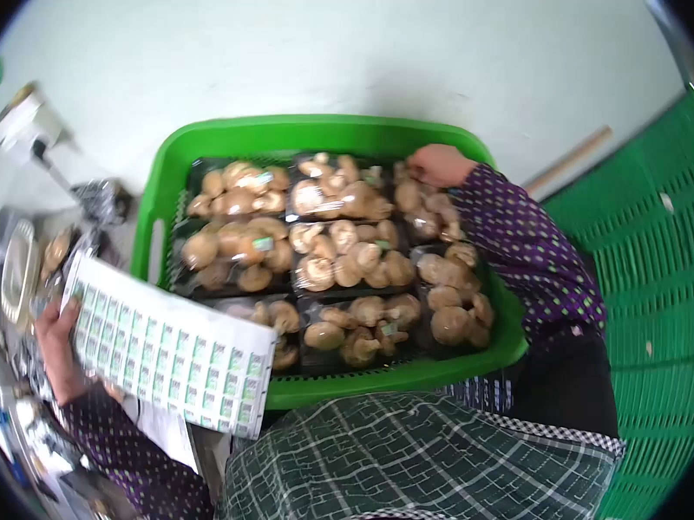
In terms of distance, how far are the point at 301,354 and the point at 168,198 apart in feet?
1.07

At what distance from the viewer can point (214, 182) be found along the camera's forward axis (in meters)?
0.42

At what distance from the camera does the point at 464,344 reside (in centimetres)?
38.5

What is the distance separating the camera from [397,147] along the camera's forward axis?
46.8cm

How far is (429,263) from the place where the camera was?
419 mm

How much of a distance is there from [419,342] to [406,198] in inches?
10.10

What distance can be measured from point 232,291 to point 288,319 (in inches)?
3.80

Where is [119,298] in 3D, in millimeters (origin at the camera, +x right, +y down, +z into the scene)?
(-250, 45, 212)

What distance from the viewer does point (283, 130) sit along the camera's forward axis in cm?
43.3

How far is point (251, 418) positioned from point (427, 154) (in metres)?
0.43

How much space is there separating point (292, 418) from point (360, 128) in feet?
1.55

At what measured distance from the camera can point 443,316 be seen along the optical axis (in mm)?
394

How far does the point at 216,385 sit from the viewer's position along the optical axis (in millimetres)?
228

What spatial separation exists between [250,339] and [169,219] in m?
0.27

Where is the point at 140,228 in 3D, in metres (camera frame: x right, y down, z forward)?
(-0.296, -0.043, 0.296)

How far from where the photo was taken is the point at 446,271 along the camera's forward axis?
0.41m

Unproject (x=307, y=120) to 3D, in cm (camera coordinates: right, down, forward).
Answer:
(-6.4, -22.4, 38.3)

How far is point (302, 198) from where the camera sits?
416mm
